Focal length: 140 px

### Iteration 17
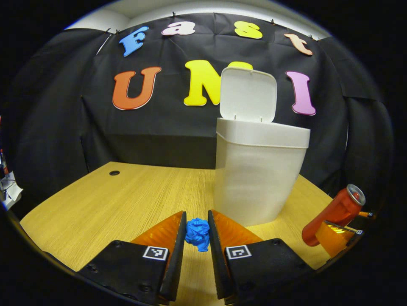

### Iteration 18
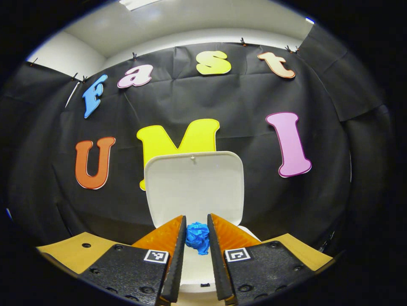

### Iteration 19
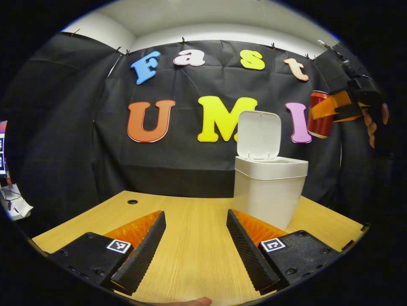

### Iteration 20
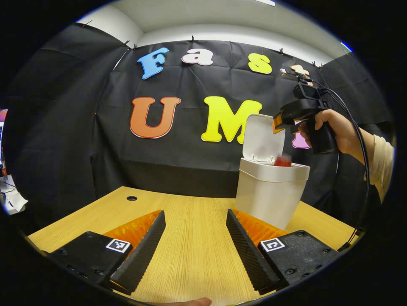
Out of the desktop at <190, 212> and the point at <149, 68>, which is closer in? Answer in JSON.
{"answer": "desktop at <190, 212>"}
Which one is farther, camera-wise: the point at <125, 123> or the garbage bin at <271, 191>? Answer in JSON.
{"answer": "point at <125, 123>"}
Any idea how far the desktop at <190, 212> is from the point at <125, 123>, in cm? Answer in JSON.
{"answer_cm": 61.0}
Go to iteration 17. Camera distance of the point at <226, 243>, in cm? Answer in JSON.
{"answer_cm": 7.9}
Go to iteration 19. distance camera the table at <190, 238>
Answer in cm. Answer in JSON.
{"answer_cm": 30.6}
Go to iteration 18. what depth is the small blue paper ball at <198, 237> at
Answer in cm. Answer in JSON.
{"answer_cm": 10.6}
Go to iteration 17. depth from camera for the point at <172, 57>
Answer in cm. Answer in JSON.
{"answer_cm": 52.2}
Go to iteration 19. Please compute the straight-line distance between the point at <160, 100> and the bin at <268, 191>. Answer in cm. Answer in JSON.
{"answer_cm": 70.2}
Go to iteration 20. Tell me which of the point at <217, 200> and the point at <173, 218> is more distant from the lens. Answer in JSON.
{"answer": "point at <217, 200>"}
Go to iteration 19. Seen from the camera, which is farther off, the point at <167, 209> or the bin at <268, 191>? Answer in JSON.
{"answer": "point at <167, 209>"}
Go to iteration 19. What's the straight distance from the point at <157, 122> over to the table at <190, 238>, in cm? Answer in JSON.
{"answer_cm": 61.5}
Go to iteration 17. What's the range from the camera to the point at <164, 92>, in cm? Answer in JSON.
{"answer_cm": 56.4}
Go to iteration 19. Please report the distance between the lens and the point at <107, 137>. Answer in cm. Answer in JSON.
{"answer_cm": 63.6}
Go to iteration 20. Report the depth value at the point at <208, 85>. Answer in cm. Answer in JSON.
{"answer_cm": 67.4}
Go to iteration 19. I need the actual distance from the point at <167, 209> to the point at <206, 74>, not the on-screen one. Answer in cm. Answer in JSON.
{"answer_cm": 81.6}
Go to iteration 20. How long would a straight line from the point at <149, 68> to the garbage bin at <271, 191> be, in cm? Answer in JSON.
{"answer_cm": 95.8}
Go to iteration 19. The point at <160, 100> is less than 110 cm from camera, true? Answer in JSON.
{"answer": true}
